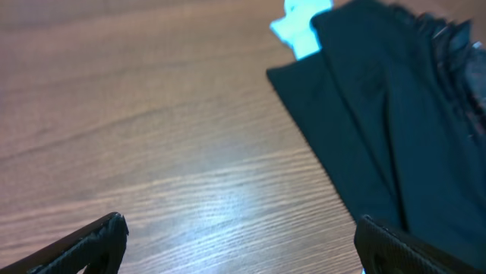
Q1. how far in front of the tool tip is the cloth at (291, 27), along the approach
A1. It's 43.5 cm.

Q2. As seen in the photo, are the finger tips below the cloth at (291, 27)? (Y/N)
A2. Y.

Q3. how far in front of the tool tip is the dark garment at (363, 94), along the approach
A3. It's 28.7 cm.

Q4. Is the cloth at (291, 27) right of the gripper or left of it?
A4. Right, that's it.

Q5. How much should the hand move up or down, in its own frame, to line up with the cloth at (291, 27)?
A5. Go 6.4 cm up.

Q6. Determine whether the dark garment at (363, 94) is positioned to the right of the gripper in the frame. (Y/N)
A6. Y

